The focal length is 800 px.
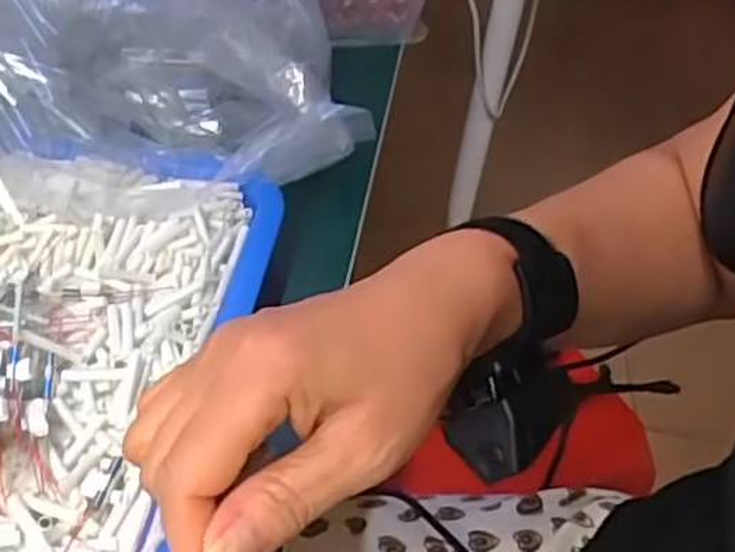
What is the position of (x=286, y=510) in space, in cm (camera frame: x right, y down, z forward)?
(-2.4, 6.9, 24.1)

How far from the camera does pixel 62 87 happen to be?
0.451 metres

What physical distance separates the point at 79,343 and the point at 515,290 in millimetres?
192

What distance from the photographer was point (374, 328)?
26.1 centimetres

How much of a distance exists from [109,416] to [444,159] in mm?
1258

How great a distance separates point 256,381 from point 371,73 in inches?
20.08

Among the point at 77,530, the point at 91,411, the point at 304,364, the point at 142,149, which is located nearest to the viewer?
the point at 304,364

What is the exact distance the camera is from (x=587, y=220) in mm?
356

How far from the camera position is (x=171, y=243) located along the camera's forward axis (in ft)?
1.342

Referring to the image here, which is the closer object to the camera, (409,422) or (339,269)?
(409,422)

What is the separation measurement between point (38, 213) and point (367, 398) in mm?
240

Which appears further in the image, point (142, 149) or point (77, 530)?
point (142, 149)

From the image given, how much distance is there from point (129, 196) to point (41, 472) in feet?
0.544

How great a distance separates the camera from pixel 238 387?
0.240 m

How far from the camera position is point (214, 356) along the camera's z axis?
260mm

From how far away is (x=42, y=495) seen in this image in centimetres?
30.5

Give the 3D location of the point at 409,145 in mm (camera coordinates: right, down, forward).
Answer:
(76, -239, 1458)

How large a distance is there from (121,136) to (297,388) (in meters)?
0.260

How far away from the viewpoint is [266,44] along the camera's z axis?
1.539 ft

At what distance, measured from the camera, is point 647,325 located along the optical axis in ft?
1.302

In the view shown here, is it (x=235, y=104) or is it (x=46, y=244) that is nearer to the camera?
(x=46, y=244)

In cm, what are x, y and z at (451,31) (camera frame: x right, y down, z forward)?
(12.9, -37.6, 122.7)

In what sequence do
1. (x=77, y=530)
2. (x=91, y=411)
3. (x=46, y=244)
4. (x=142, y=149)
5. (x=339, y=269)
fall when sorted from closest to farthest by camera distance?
(x=77, y=530), (x=91, y=411), (x=46, y=244), (x=142, y=149), (x=339, y=269)
